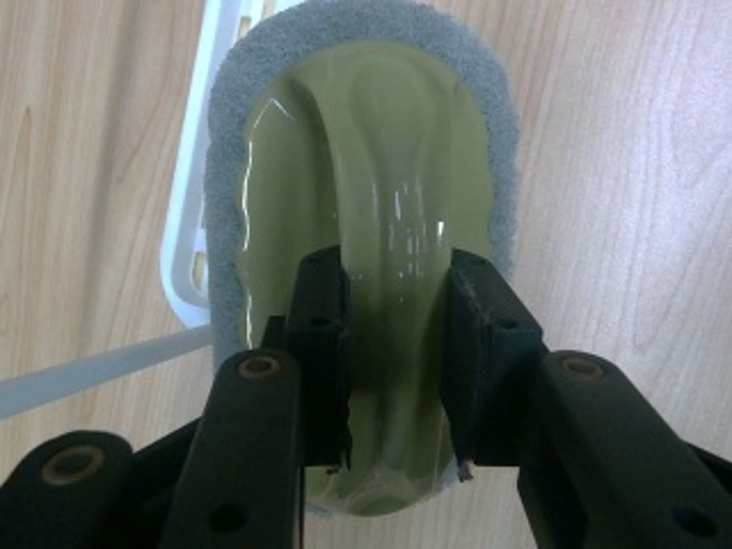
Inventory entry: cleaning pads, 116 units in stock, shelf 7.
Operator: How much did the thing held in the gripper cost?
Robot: Can't tell from the photo.
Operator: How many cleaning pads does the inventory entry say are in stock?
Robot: The entry says 116 units are in stock.
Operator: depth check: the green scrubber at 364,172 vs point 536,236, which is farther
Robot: point 536,236
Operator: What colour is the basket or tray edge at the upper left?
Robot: The edge at the upper left is white.
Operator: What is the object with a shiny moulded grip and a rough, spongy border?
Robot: A scrubbing brush with a sponge pad.
